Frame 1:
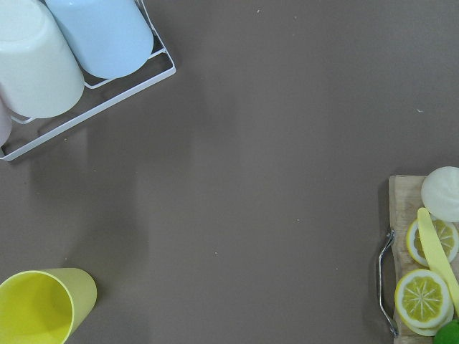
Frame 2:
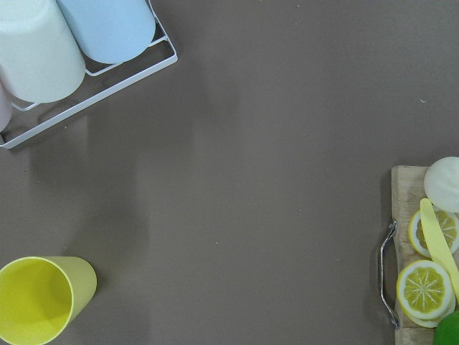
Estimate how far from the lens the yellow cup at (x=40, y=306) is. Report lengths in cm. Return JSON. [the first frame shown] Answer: {"value_cm": 35.1}
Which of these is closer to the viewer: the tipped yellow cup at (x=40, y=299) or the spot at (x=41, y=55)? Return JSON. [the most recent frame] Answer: {"value": "spot at (x=41, y=55)"}
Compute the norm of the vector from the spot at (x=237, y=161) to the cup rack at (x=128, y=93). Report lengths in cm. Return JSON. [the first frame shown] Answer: {"value_cm": 15.3}
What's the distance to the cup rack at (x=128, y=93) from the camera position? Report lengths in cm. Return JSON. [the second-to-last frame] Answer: {"value_cm": 39.7}
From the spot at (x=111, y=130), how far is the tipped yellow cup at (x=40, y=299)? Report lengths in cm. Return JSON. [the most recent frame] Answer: {"value_cm": 19.7}
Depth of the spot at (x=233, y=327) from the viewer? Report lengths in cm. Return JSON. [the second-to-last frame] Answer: {"value_cm": 36.9}
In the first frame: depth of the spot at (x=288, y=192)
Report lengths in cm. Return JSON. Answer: {"value_cm": 38.9}
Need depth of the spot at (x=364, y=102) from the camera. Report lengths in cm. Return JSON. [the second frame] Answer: {"value_cm": 40.0}
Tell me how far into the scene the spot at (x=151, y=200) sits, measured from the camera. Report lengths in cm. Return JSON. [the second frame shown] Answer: {"value_cm": 38.2}
